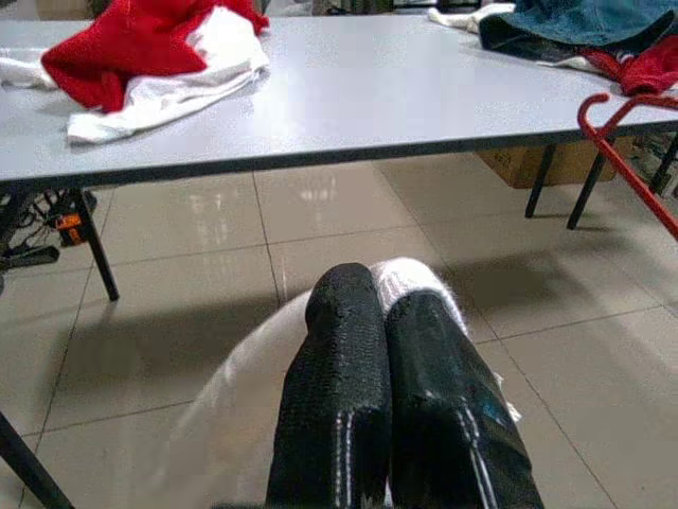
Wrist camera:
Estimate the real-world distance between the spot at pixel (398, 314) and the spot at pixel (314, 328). 15mm
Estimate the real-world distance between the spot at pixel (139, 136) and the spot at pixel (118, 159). 53mm
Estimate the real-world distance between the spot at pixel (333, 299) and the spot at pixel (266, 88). 573mm
